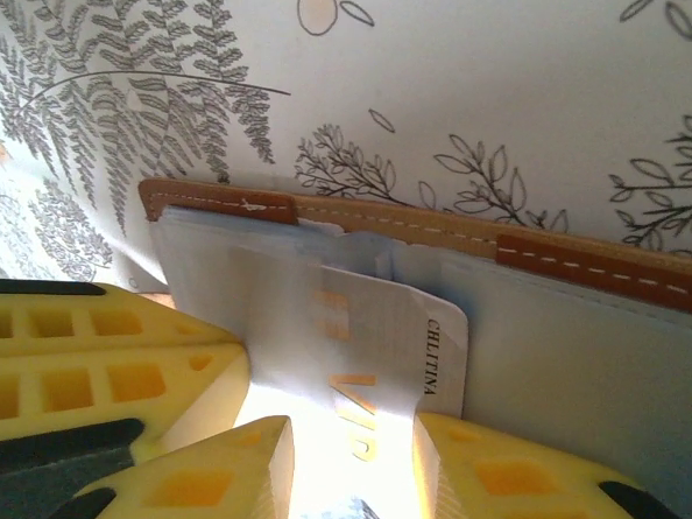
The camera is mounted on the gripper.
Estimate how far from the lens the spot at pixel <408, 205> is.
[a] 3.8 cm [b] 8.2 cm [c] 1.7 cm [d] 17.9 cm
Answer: b
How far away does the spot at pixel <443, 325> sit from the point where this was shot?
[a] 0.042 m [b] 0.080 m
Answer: b
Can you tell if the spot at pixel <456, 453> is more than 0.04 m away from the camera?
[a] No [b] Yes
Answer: b
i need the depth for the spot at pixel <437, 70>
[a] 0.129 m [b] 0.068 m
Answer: b
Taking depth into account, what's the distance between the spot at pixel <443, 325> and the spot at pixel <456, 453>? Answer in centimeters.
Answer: 2.1 cm
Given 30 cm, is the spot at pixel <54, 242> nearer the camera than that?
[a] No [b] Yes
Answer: b
